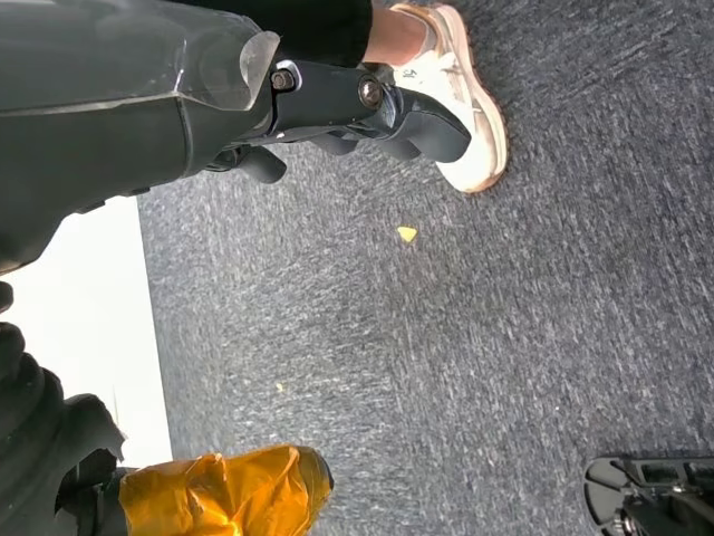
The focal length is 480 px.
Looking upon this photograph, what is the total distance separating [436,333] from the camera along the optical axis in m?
0.621

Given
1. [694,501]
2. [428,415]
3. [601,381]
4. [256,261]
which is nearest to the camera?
[694,501]

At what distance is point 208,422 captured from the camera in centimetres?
98.1

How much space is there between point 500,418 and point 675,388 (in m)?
0.181

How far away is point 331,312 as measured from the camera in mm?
745

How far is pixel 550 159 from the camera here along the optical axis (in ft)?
1.720

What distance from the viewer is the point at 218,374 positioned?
0.955m

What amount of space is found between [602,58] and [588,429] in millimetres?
376

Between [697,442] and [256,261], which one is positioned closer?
[697,442]

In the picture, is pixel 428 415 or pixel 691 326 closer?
pixel 691 326

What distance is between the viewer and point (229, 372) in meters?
0.932

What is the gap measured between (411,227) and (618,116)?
26.7 cm

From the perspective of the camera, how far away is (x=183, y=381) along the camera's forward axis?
104.6 cm

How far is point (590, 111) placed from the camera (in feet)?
1.631

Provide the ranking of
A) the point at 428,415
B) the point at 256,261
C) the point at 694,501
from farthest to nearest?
the point at 256,261 → the point at 428,415 → the point at 694,501

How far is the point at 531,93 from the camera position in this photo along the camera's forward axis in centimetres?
53.6

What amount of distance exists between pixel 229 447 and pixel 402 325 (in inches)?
19.67

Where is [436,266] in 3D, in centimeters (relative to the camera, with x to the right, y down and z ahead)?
(10.1, -0.2, 62.0)

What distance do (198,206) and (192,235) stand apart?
0.210 ft

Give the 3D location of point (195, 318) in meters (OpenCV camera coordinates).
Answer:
(-0.343, 0.108, 1.007)

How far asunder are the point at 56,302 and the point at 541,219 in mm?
967

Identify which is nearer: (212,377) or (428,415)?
(428,415)

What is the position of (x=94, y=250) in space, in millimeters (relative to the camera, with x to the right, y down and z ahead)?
(-601, -39, 1071)
